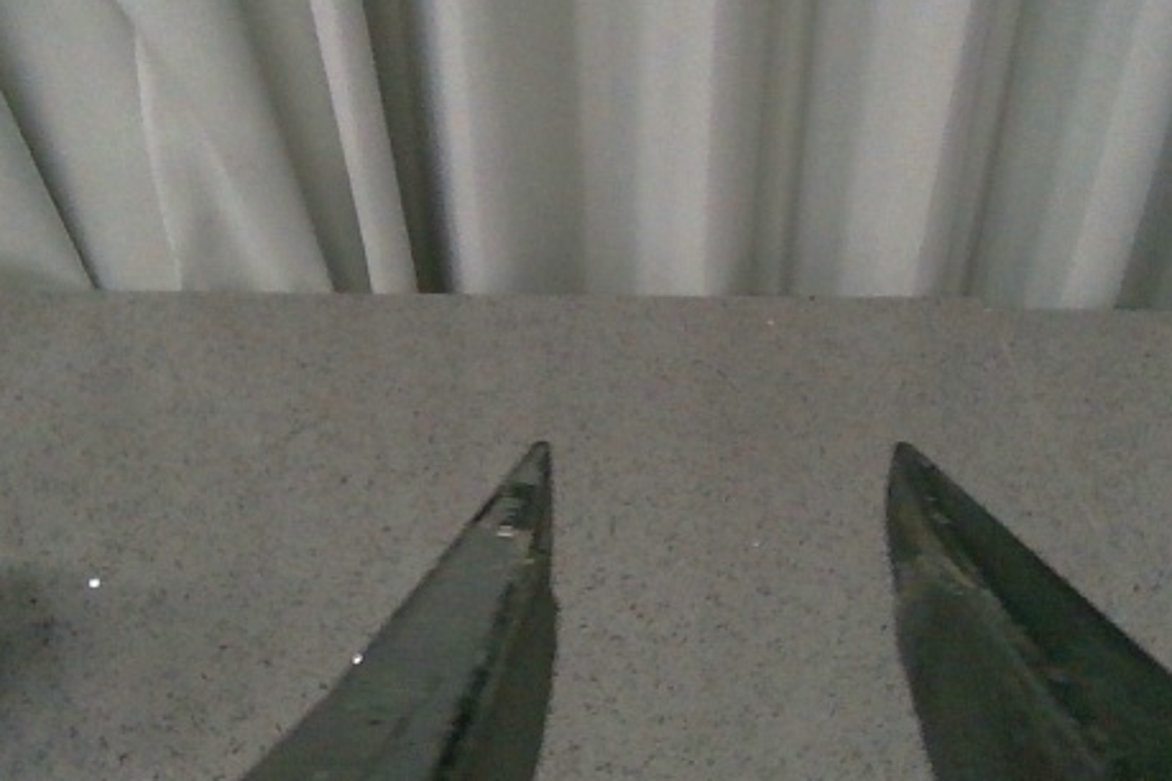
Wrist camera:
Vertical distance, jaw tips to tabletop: 284 mm
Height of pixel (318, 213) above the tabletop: 43 mm
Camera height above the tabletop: 355 mm
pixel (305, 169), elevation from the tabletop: 76 mm
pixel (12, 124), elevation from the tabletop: 116 mm
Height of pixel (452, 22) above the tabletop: 175 mm
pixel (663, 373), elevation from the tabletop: 0 mm
